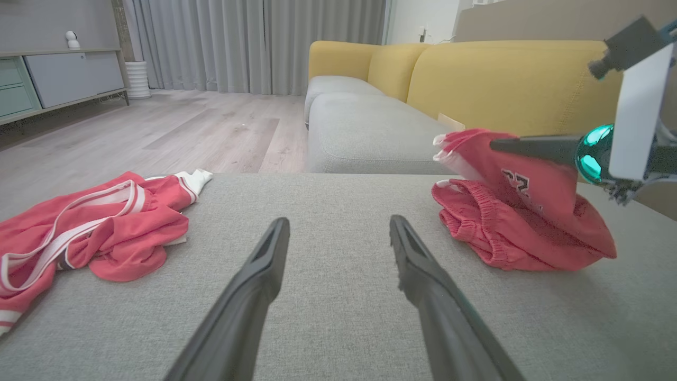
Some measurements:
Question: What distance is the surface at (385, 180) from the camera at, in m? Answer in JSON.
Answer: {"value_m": 0.48}

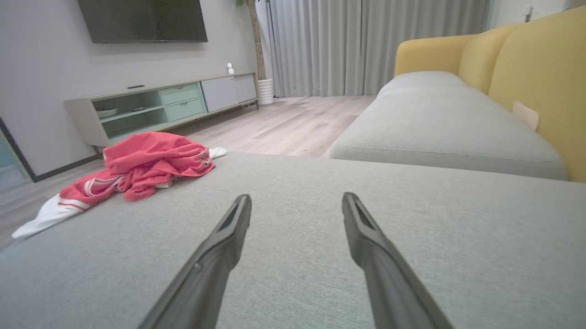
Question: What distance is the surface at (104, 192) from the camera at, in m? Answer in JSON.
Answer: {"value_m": 0.42}

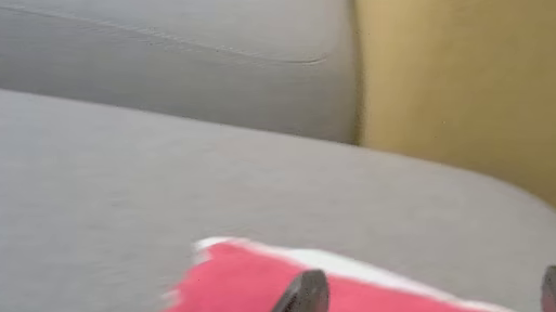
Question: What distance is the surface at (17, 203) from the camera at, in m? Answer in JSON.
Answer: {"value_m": 0.28}

